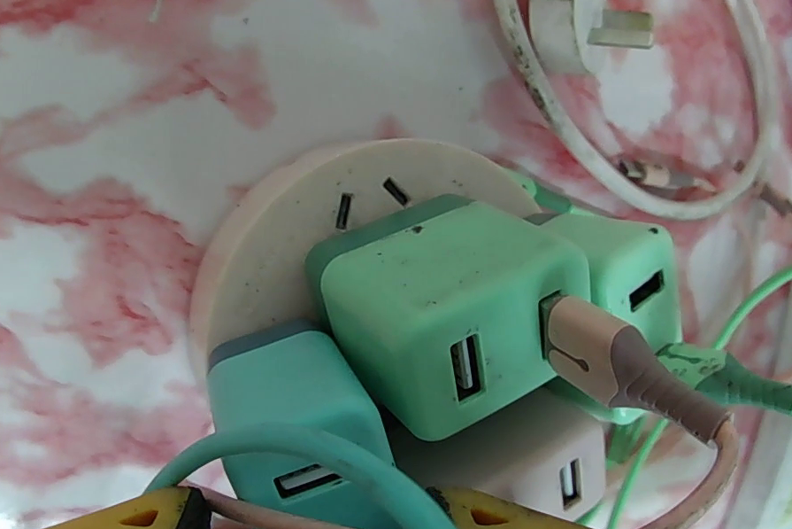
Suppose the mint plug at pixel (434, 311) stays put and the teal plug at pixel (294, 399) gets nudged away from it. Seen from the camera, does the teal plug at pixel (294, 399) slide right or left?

Left

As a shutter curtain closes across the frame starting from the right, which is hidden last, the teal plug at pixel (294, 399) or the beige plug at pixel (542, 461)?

The teal plug

